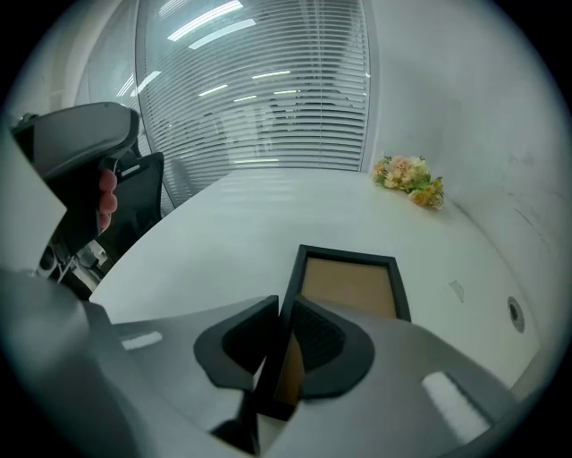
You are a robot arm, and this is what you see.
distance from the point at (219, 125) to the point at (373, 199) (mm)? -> 635 millimetres
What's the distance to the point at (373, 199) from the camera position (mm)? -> 272 millimetres
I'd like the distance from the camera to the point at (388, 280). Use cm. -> 12.0 centimetres
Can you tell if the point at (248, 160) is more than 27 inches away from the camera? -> no
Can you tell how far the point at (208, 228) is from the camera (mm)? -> 223 millimetres
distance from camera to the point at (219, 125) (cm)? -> 45.8 centimetres
